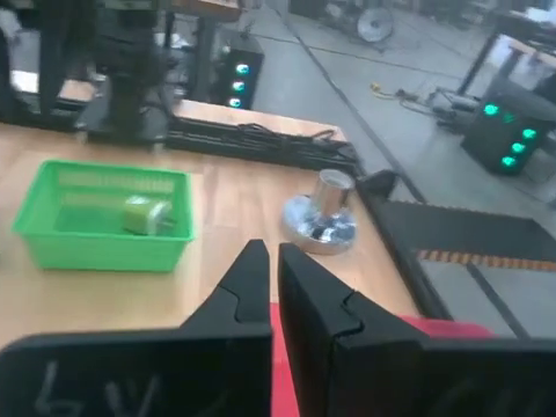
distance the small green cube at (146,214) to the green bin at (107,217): 60 mm
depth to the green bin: 418 mm
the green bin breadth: 152 mm
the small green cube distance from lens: 389 mm
